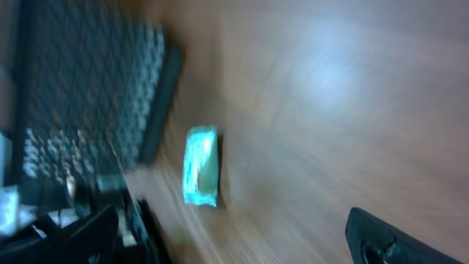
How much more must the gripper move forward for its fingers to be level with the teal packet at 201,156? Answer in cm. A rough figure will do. 26 centimetres.
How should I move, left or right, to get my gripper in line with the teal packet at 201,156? Left.
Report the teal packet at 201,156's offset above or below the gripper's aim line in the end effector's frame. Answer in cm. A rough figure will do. Down 13 centimetres.
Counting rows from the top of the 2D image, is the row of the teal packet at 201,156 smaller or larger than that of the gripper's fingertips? Smaller.
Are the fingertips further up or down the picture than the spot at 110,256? Up.
